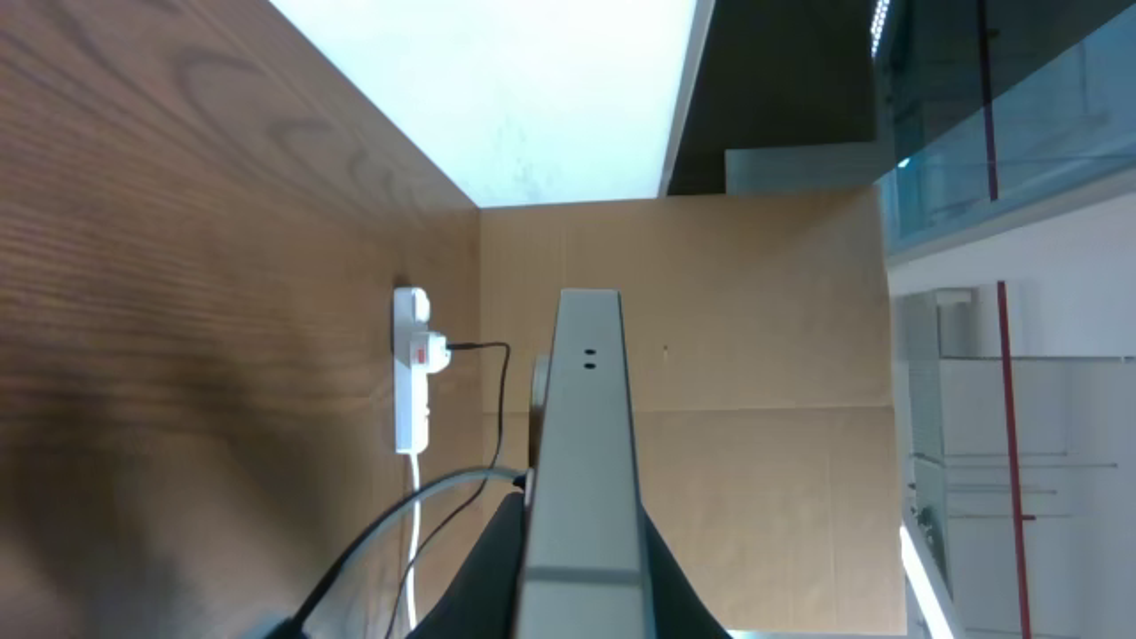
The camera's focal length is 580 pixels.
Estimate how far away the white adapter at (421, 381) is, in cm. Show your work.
Real size: about 20.9 cm
Edge pixels: (420, 287), (423, 449)
Apparent size = sqrt((423 - 420)^2 + (449 - 287)^2) = 162 px
Depth = focal length * real size / apparent size = 580 * 20.9 / 162 = 74.8 cm
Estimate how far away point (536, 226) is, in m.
1.154
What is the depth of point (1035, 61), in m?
2.558
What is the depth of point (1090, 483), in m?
2.710
